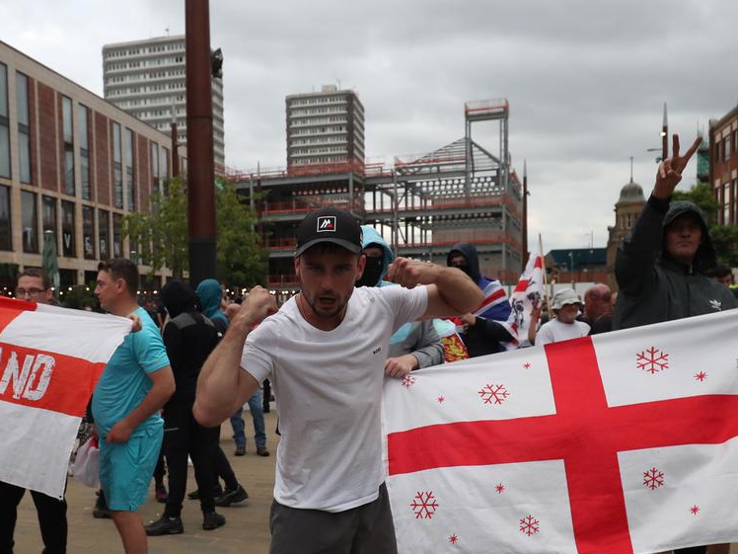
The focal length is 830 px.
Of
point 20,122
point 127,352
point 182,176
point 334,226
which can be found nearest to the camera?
point 334,226

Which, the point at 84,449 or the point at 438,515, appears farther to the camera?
the point at 84,449

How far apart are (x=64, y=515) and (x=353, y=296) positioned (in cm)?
278

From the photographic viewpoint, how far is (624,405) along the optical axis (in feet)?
13.0

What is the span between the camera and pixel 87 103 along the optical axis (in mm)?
51533

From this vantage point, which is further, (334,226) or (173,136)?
(173,136)

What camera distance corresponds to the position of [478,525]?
382cm

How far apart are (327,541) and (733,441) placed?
204 centimetres

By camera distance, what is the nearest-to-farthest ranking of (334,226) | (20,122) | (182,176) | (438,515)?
(334,226) < (438,515) < (20,122) < (182,176)

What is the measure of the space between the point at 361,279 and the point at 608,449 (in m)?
1.61

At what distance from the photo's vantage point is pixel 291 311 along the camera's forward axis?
283 centimetres

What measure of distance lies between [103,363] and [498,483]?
2.22 metres

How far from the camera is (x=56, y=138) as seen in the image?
4717 centimetres

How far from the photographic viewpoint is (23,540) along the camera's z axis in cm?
600

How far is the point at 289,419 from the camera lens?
2852 millimetres

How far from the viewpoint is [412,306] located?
9.98 ft

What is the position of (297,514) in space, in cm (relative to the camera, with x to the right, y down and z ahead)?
(-25, 81, 278)

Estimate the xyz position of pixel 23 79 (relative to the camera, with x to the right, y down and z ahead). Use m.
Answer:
(-18.72, -10.64, 44.06)

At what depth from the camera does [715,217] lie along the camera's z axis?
217ft

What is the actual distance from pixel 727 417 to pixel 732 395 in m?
0.10

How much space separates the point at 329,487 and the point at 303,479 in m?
0.10

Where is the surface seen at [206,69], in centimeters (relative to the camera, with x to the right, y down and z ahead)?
(-185, -230, 943)

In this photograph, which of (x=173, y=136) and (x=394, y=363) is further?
(x=173, y=136)
